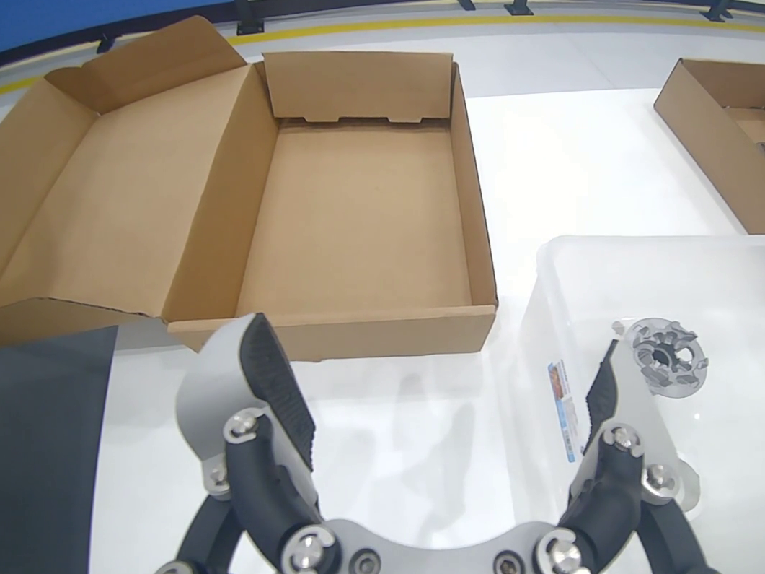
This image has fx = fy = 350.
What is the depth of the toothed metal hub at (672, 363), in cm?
23.2
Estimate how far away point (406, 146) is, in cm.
39.2
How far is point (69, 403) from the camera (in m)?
0.267
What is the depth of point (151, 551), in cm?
22.2
